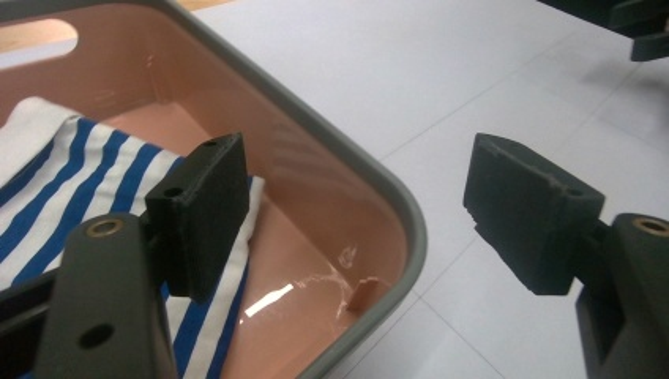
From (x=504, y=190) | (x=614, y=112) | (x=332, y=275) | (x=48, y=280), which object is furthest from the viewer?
(x=614, y=112)

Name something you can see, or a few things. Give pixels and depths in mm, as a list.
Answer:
- striped cloth (78, 182): 217 mm

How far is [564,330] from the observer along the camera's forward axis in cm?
20.3

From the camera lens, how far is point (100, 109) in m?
0.26

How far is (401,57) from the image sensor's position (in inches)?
15.12

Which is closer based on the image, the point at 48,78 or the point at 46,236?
the point at 46,236

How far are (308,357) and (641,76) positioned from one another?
517 mm

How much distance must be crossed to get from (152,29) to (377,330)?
0.825ft

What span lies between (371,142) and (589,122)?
241 mm

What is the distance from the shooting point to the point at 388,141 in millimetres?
290

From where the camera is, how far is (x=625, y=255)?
6.3cm

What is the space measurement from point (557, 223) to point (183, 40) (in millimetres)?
235

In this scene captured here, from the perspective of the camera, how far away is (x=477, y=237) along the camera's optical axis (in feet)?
0.78

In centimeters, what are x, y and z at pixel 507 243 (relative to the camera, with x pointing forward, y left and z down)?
(9.2, -4.6, 1.5)

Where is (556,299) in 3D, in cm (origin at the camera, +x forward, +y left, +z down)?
(21.6, -14.1, 7.0)

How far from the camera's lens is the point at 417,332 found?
0.626ft

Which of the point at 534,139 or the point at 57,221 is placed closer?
the point at 57,221

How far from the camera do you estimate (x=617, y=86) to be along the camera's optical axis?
40.3cm
